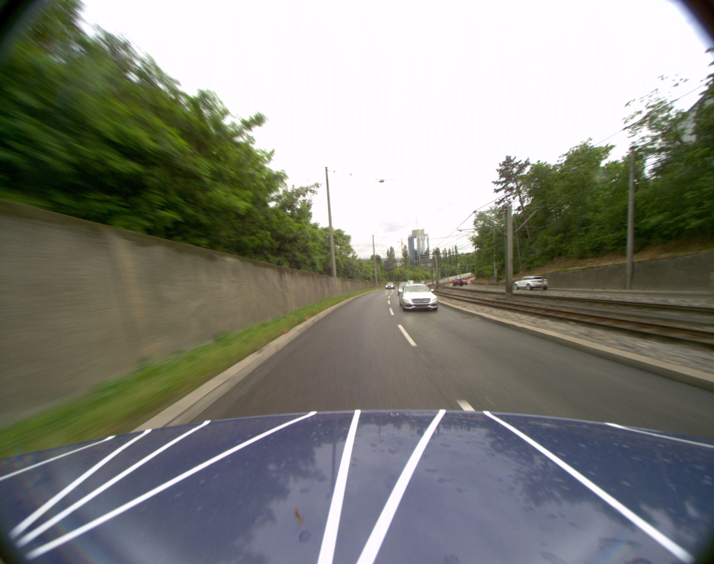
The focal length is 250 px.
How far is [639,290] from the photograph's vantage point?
1974 centimetres

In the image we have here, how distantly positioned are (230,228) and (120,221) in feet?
15.9

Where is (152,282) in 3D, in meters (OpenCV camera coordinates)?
(-3.68, -0.03, 4.47)

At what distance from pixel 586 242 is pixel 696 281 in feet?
38.4

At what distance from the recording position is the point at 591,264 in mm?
25122

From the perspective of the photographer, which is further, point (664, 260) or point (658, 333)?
point (664, 260)

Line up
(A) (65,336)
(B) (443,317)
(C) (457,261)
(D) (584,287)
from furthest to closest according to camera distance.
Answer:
(C) (457,261), (D) (584,287), (B) (443,317), (A) (65,336)

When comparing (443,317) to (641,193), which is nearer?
(443,317)

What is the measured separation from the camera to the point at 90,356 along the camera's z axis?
3311mm

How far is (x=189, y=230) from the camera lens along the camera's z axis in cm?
806

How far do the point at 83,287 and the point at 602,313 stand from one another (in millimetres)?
15114

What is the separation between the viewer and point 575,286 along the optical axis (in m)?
26.8

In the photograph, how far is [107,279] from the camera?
374 centimetres

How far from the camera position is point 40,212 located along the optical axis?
4.50m

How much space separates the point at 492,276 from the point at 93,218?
55267 mm

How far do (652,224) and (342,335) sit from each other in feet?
90.0

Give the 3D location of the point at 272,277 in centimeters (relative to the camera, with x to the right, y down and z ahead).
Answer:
(-347, -29, 1007)

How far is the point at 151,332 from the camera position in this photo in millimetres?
4309

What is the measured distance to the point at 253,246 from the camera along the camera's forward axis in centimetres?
1139

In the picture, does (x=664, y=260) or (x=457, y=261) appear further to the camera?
(x=457, y=261)

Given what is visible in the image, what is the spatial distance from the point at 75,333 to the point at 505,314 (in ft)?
41.2

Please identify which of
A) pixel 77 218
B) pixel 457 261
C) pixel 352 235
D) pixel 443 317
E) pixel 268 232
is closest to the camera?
pixel 77 218

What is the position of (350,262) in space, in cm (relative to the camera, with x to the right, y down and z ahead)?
(-117, -330, 3678)
